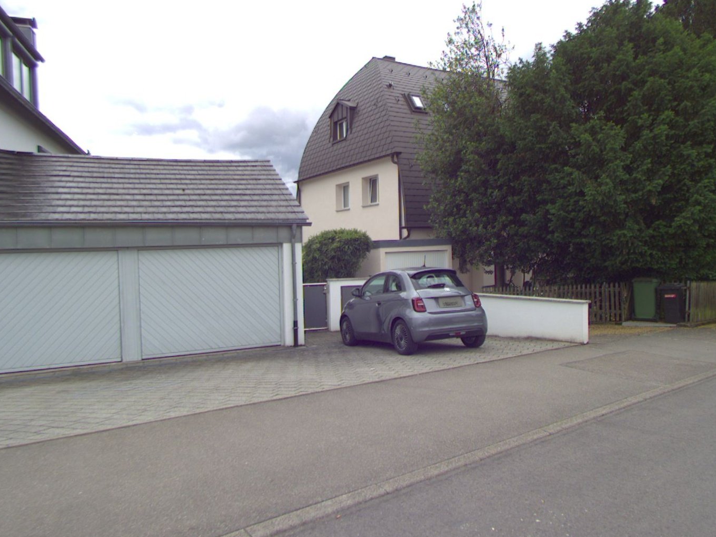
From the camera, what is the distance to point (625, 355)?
8370mm

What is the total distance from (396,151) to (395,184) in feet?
4.00

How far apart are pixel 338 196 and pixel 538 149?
12319 millimetres

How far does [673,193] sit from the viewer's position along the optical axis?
40.2 feet

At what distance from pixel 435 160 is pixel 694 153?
6891 mm

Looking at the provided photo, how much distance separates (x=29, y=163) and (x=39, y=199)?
7.53 ft

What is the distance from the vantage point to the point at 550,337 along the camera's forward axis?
10319 millimetres

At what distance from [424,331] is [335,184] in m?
16.4

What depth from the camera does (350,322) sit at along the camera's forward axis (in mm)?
11206

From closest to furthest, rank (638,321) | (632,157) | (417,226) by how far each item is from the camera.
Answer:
1. (632,157)
2. (638,321)
3. (417,226)

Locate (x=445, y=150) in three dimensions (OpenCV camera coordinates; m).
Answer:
(2.66, -3.47, 16.00)

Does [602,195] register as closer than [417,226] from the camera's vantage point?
Yes

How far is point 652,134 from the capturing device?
11.6 metres

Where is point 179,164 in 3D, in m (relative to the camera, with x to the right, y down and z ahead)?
(-4.51, -2.52, 13.07)

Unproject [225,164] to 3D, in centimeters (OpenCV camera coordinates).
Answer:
(-348, -263, 1366)

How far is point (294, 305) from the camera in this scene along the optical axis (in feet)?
36.8

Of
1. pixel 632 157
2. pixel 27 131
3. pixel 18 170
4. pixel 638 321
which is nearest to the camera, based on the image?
pixel 18 170

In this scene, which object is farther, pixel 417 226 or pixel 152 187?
pixel 417 226

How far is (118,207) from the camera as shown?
33.1 feet

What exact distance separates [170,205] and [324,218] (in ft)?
49.4

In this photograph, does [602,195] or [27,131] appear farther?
[27,131]

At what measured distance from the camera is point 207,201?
11.1 metres

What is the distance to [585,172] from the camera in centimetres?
1319
